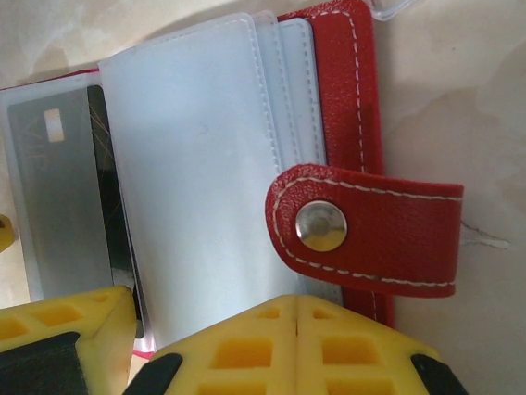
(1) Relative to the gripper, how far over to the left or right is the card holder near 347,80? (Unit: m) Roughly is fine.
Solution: 0.01m right.
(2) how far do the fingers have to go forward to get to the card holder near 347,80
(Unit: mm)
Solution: 11mm.
